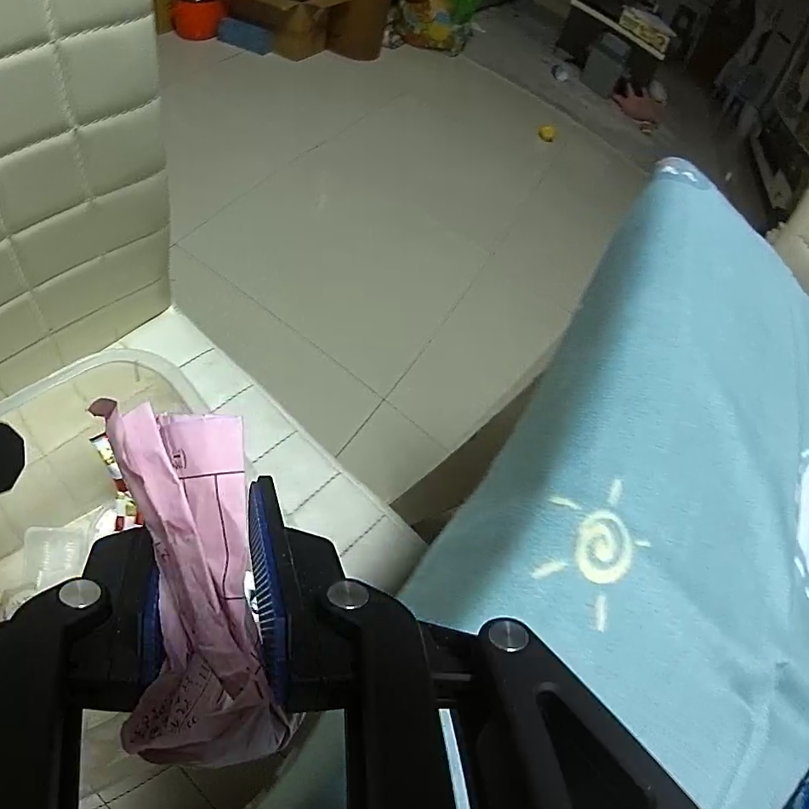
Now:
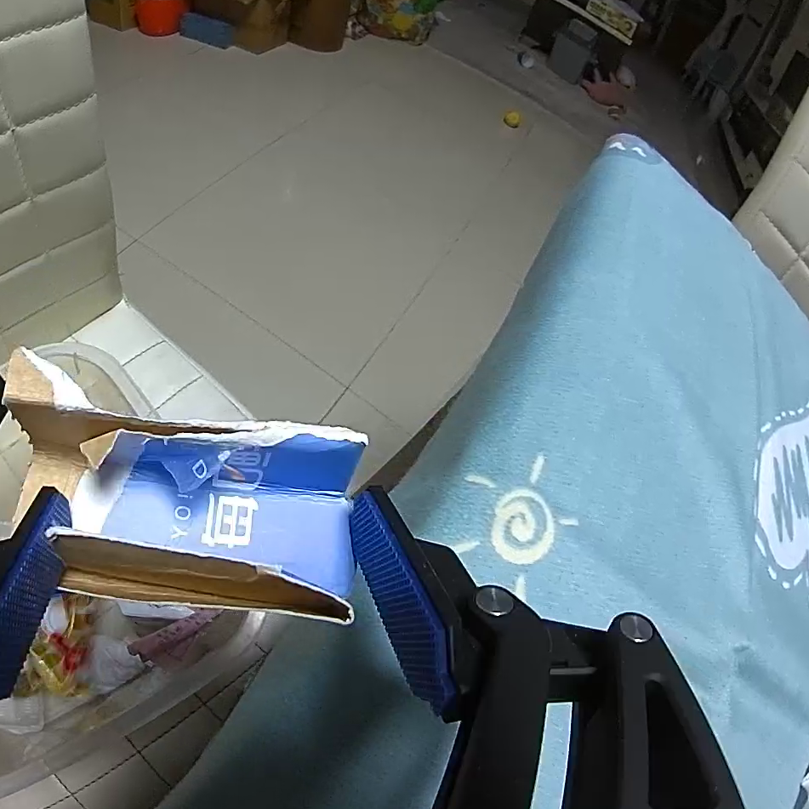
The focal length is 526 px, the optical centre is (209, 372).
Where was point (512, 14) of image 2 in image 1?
[546, 26]
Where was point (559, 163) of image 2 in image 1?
[593, 179]
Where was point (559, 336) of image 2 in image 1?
[629, 361]
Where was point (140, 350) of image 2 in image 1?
[191, 356]
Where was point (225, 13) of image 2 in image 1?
[263, 18]
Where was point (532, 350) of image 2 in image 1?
[605, 375]
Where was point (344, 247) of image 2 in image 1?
[382, 258]
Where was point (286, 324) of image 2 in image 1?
[323, 334]
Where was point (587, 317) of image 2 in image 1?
[654, 343]
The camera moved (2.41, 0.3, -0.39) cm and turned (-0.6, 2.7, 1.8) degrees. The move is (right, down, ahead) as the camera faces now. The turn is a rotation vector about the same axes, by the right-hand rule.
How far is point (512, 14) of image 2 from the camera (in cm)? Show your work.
In image 1: (546, 26)
Lens distortion: too large to triangulate
Depth ≈ 238.6 cm
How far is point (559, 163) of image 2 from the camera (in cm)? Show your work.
In image 1: (593, 179)
Lens distortion: too large to triangulate
Depth ≈ 150.7 cm
